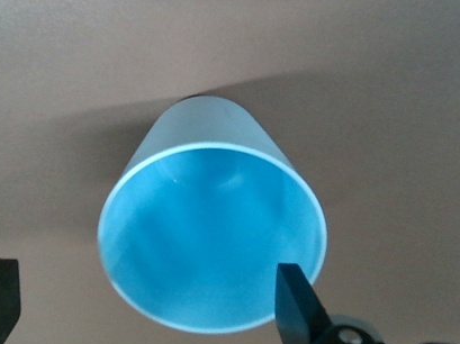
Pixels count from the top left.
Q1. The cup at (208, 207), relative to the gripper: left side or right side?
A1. To reach the cup at (208, 207), the hand has to go right.

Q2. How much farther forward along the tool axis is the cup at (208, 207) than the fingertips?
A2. Only counting the approach direction, the cup at (208, 207) is forward of the fingertip plane by 0.061 m.

